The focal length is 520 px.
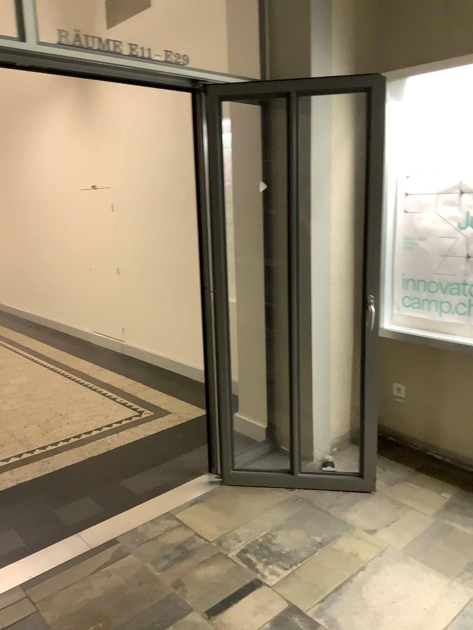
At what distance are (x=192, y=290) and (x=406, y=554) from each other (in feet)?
9.81

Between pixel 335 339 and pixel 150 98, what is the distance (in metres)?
2.86

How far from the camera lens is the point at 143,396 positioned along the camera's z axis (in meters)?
4.35

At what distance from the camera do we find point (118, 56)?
2334 millimetres

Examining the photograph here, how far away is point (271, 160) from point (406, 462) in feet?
6.38

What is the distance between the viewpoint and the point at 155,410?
13.3 ft

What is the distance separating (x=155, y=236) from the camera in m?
4.87

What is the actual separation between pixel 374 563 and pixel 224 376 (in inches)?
50.1

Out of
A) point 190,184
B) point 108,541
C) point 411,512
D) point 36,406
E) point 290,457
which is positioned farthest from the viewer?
point 190,184

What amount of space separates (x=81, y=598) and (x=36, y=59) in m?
2.17

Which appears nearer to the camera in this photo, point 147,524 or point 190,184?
point 147,524

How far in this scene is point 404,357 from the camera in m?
3.24

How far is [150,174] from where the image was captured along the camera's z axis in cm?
475

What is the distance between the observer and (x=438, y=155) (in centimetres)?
284

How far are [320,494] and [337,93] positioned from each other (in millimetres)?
2045

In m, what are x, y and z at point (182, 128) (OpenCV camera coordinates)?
(-0.45, -1.54, 4.47)

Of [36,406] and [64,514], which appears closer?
[64,514]

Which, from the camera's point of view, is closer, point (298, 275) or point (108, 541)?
point (108, 541)

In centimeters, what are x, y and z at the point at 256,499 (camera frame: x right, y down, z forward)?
(11, 102, 279)

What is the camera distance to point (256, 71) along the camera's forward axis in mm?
3012

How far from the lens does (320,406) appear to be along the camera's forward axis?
3.11 m

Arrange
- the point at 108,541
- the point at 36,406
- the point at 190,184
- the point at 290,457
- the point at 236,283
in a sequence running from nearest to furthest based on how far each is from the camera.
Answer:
the point at 108,541
the point at 290,457
the point at 236,283
the point at 36,406
the point at 190,184

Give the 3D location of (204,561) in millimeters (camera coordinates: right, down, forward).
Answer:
(-136, 1113, 2307)
